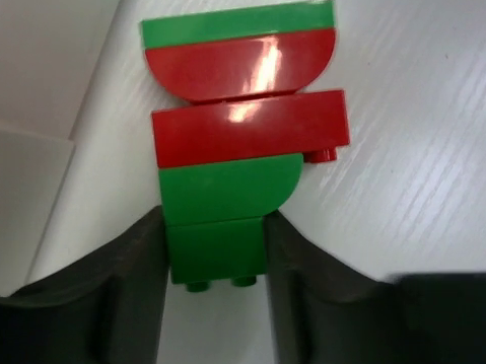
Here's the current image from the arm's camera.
What gripper opening do I need for the green lego at (233,190)? Tell me briefly. -> Somewhere near 19 mm.
What size is the green lego at (233,190) along its longest edge? Tell me briefly. -> Somewhere around 45 mm.
What distance is the green lego at (233,190) from the camera at? Tell me briefly. -> Approximately 131 mm.
